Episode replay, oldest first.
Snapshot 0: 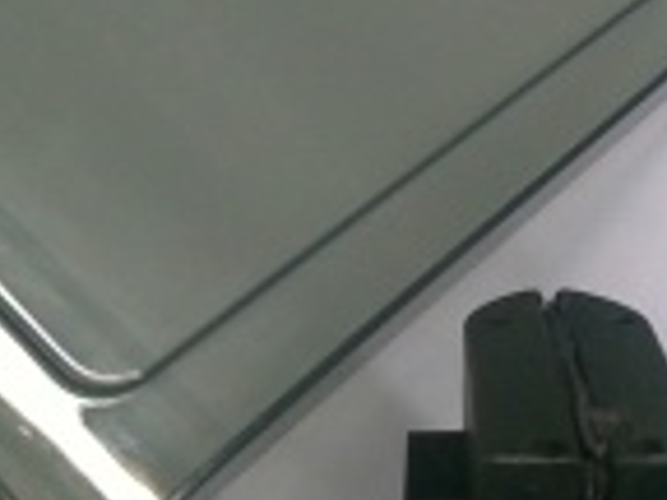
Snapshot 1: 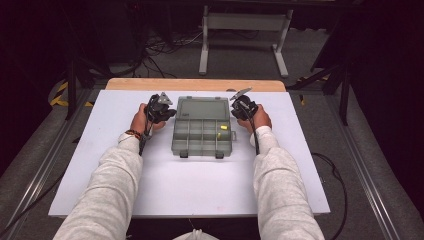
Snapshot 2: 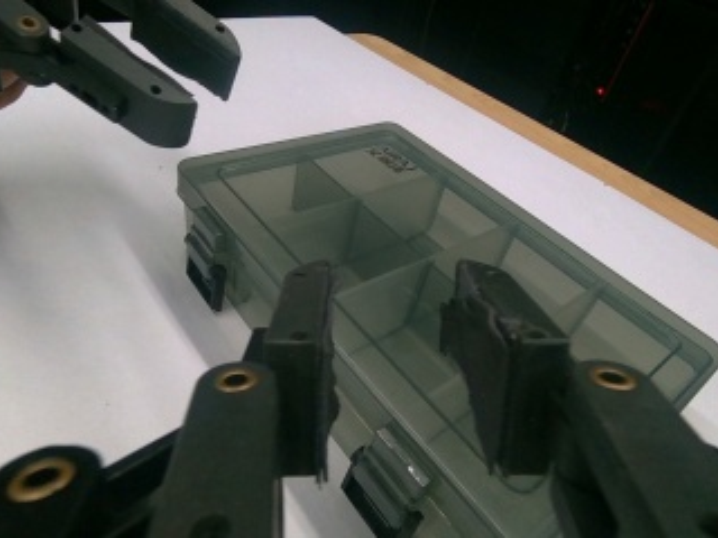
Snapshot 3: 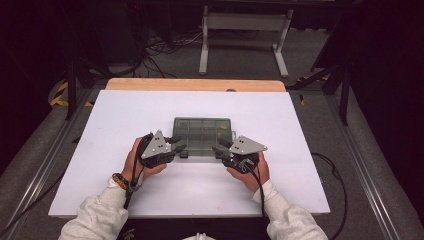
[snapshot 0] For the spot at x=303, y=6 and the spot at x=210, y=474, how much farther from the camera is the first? around 0.028 m
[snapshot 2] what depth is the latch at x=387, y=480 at around 0.138 m
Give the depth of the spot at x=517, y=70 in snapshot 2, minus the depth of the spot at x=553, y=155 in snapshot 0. 1.318 m
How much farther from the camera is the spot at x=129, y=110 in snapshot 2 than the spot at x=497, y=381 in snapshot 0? 0.062 m
